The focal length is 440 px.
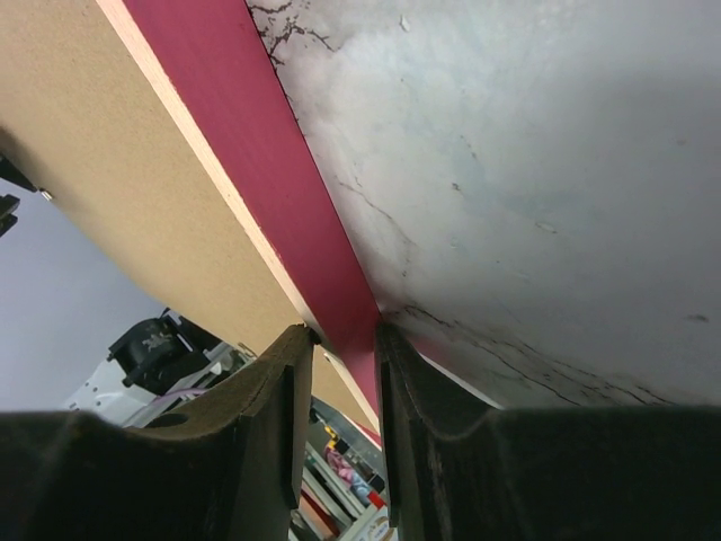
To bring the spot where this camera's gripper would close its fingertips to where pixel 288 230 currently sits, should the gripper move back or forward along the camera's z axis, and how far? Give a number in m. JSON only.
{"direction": "back", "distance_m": 0.042}

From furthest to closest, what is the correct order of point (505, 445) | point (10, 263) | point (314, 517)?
1. point (314, 517)
2. point (10, 263)
3. point (505, 445)

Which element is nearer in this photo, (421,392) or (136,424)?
(421,392)

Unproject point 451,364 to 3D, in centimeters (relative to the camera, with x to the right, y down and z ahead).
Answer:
(2.6, 2.7, 13.0)

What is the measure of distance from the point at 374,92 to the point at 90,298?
0.84 m

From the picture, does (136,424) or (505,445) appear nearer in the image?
(505,445)

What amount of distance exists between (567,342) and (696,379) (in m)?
0.02

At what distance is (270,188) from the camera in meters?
0.10

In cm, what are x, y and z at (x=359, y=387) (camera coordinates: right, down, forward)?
(-0.1, 4.0, 15.4)

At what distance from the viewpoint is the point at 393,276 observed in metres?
0.12

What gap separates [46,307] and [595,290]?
0.86 metres

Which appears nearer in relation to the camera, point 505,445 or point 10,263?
point 505,445

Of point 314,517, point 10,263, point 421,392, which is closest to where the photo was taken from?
point 421,392

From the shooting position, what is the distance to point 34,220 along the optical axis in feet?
2.18

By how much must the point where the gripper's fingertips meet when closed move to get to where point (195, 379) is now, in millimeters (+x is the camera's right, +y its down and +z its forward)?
(-209, 116, 415)

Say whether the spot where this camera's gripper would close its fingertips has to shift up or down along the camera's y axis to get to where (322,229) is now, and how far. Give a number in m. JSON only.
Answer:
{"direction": "up", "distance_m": 0.031}

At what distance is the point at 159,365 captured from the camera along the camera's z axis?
0.53 m

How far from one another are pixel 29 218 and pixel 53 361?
0.26 meters

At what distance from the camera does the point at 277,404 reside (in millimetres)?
85

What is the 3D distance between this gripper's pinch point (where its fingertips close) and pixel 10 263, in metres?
0.74

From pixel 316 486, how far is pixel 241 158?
2.43m

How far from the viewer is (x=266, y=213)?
101mm

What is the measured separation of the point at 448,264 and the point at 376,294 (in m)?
0.05

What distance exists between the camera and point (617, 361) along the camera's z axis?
0.234 ft

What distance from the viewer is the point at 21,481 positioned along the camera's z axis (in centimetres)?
3.0

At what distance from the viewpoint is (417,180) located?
0.08m

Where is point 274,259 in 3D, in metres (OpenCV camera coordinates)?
(-0.022, -0.003, 0.112)
